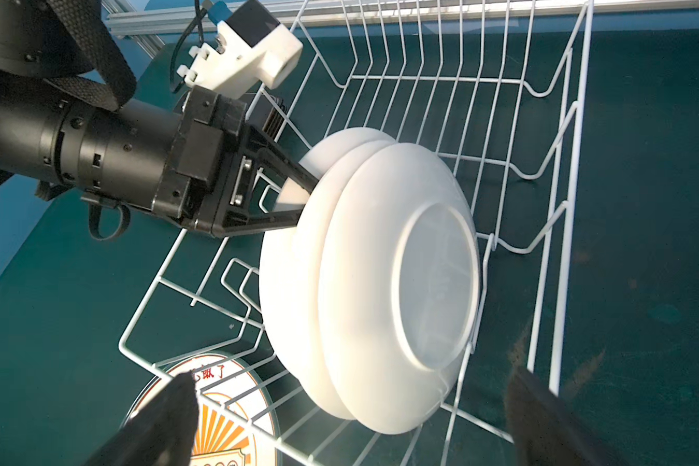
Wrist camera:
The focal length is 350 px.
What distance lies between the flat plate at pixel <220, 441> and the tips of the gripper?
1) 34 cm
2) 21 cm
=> 1) 34 cm
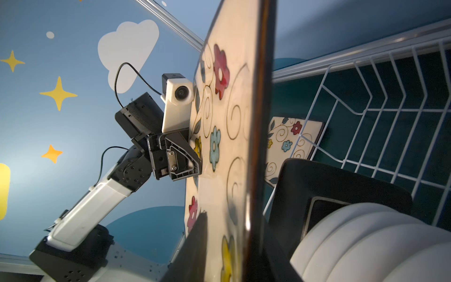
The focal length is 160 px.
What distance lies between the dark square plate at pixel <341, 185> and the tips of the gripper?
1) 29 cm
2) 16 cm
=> 2) 16 cm
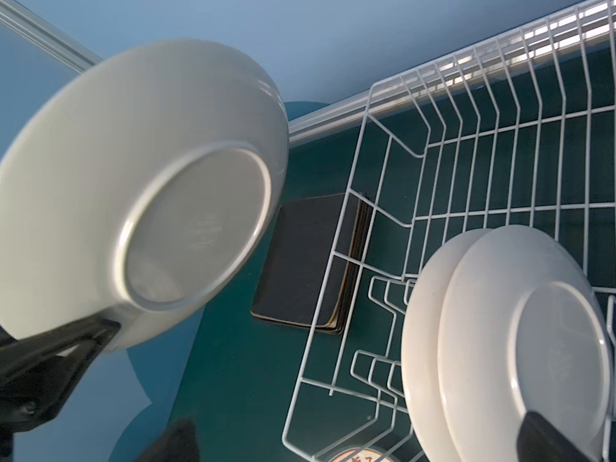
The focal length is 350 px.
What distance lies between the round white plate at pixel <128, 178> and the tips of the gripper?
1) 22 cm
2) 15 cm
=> 2) 15 cm
